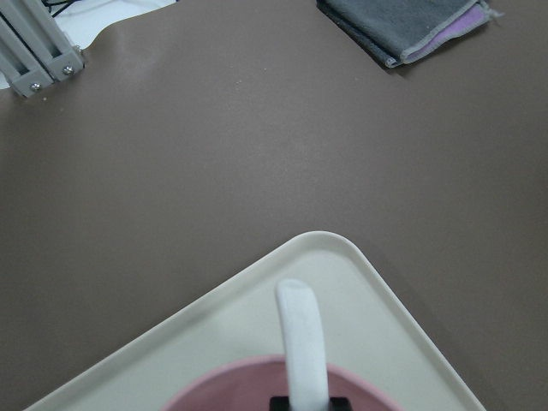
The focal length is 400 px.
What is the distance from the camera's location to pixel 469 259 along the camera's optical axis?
27.7 cm

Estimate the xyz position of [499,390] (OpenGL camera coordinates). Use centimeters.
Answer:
(13.7, -11.4, -24.1)

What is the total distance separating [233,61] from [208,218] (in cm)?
16.4

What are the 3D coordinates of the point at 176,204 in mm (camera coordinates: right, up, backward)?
(-79, 0, -317)

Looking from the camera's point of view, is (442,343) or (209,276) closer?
(442,343)

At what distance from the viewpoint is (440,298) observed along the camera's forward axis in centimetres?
26.8

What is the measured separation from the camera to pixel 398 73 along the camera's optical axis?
0.355m

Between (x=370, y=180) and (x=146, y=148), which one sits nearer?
(x=370, y=180)

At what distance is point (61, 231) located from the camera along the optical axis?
315mm

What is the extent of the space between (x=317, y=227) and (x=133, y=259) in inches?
5.56

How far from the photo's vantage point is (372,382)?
0.248m

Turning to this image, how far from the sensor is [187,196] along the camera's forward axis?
1.045ft

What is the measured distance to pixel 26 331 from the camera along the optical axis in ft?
0.926

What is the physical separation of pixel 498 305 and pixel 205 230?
0.212m

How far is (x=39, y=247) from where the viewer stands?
1.019 feet

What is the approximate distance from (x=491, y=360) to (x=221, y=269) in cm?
18.8

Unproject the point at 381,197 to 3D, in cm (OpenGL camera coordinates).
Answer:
(8.2, 0.5, -30.4)

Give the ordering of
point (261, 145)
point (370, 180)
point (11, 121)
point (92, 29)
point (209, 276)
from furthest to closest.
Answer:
1. point (92, 29)
2. point (11, 121)
3. point (261, 145)
4. point (370, 180)
5. point (209, 276)

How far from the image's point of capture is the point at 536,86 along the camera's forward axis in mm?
335

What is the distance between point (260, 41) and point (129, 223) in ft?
0.703

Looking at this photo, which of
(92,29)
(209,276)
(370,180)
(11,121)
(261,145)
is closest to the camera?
(209,276)

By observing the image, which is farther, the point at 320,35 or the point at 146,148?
the point at 320,35
